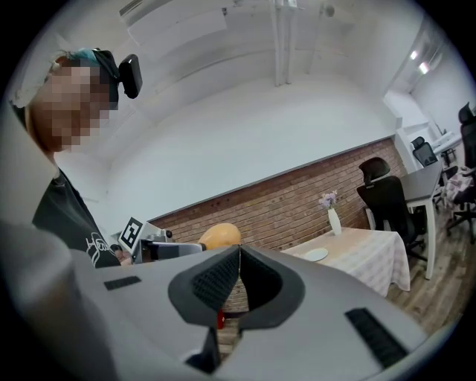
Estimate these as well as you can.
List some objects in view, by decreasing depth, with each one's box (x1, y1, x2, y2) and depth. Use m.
purple flower: [319, 190, 337, 208], 0.720 m
white vase: [328, 208, 341, 235], 0.700 m
white plate: [303, 248, 328, 262], 0.557 m
orange balloon: [199, 222, 241, 250], 0.182 m

